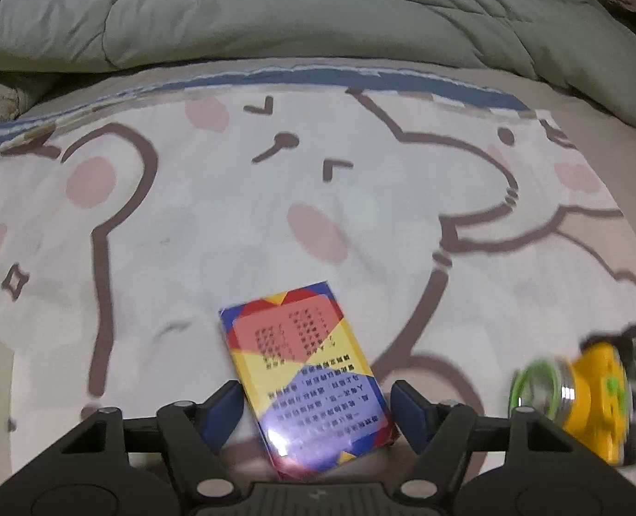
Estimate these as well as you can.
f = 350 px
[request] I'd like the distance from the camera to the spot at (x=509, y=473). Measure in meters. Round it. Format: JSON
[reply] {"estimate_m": 0.05}
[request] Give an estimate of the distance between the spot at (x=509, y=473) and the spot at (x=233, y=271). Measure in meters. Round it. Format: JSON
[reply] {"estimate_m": 0.17}
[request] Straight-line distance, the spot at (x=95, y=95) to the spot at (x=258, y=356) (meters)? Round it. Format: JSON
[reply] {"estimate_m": 0.42}
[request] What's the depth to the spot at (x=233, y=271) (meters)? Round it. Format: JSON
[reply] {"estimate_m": 0.19}
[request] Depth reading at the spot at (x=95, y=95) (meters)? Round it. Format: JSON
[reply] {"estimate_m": 0.34}
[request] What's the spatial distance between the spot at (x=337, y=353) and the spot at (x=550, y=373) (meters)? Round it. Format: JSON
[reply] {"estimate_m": 0.11}
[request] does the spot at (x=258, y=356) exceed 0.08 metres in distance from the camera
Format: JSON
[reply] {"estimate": true}
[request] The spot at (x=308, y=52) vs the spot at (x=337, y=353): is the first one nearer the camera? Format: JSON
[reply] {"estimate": false}
